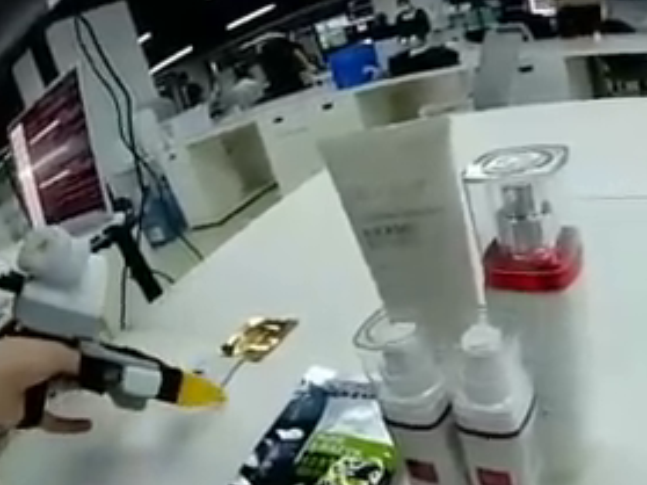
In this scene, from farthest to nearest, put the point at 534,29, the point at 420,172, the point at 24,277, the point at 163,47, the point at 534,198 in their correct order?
the point at 163,47, the point at 534,29, the point at 24,277, the point at 420,172, the point at 534,198

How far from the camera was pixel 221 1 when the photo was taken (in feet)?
17.416

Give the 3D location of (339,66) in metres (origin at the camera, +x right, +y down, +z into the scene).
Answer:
(0.066, -1.098, 2.915)

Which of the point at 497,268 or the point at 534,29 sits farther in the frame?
the point at 534,29

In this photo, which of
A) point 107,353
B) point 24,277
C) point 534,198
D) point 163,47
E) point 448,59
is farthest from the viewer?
point 163,47

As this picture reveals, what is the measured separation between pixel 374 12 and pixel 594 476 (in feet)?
19.718

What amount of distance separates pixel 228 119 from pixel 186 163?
48.1 centimetres

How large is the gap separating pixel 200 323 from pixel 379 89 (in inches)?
102.05

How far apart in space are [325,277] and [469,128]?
0.598m

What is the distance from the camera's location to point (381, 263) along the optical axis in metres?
0.224

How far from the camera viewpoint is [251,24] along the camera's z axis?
551.4 cm

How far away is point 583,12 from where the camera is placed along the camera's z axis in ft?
9.105

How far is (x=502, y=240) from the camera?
0.597ft

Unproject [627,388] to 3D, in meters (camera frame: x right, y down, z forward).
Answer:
(0.185, 0.084, 0.248)

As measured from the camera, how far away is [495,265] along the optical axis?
18.6 centimetres

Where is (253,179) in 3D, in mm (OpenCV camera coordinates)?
(-602, -548, 4195)

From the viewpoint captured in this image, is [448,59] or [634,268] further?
[448,59]

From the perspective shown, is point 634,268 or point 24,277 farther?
point 634,268

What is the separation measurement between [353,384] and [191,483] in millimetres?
145

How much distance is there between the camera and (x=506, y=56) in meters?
2.047

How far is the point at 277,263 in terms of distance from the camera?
65.0 cm

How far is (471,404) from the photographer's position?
6.59 inches

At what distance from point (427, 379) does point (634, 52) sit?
2451 mm
